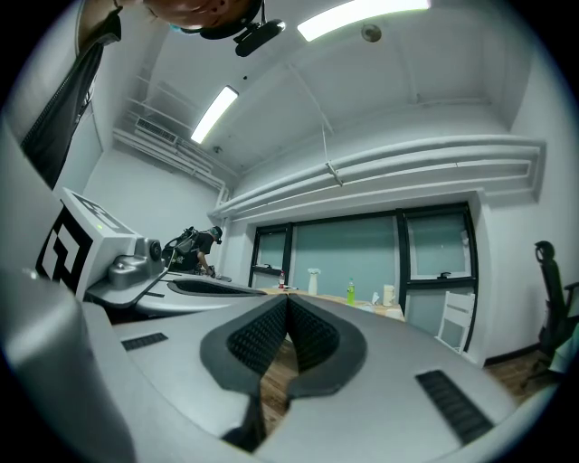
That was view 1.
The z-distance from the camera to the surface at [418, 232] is 1.26 m.
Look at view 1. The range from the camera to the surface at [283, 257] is 2.27 m.
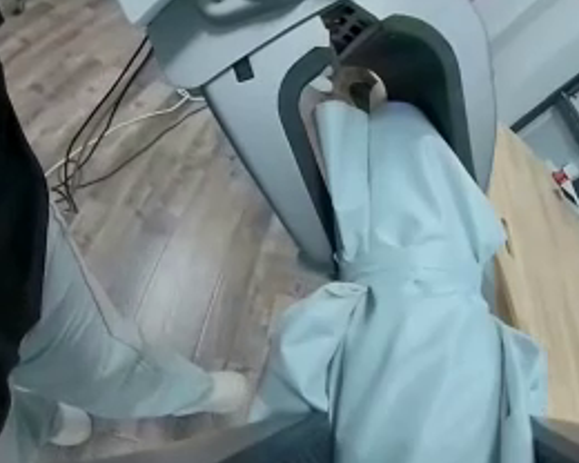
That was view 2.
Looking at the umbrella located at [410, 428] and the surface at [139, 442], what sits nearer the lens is the umbrella located at [410, 428].
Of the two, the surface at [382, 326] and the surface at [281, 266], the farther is the surface at [281, 266].
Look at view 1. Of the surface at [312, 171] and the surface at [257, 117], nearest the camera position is the surface at [312, 171].
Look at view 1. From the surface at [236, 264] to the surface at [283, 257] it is 1.04 m.
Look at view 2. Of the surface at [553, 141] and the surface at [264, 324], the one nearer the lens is the surface at [264, 324].
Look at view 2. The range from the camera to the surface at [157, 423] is 0.85 m.
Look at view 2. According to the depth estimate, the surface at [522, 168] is 0.92 m from the camera.
